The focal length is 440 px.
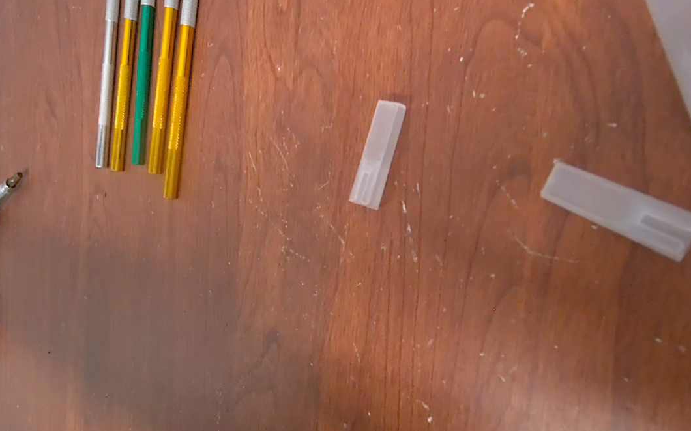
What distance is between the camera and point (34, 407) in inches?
14.77

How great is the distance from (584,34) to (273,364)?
0.179 m

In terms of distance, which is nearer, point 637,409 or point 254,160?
point 637,409

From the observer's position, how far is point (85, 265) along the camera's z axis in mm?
325

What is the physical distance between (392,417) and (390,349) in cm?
2.5

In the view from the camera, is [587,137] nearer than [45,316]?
Yes

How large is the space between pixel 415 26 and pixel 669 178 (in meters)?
0.100

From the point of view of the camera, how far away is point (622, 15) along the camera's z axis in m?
0.139

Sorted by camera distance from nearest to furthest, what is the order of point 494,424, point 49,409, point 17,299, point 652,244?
point 652,244, point 494,424, point 49,409, point 17,299

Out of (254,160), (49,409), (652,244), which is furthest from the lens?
(49,409)

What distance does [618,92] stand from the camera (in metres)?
0.138

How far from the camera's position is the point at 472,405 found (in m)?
0.157

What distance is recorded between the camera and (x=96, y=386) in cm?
31.1

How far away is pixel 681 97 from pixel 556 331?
0.237 ft

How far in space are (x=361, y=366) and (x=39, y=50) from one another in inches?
15.39

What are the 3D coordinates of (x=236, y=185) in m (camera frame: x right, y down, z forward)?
(-0.059, -0.014, 0.233)

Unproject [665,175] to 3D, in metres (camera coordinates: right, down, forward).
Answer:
(0.091, -0.010, 0.131)

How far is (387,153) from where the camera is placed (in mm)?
175

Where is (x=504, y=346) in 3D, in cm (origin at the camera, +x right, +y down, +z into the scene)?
(5.5, 4.3, 15.2)

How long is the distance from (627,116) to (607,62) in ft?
0.055

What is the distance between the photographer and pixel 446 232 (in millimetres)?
166

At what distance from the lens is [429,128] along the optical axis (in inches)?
6.76

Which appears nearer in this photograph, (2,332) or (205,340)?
(205,340)
